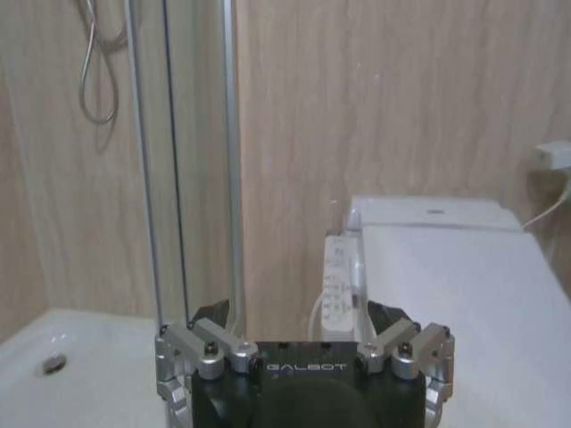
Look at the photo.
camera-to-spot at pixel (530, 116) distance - 35 inches
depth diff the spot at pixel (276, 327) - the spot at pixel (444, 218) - 16 inches
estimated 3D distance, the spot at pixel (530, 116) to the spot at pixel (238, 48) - 36 inches
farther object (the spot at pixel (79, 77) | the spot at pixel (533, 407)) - The spot at pixel (79, 77)
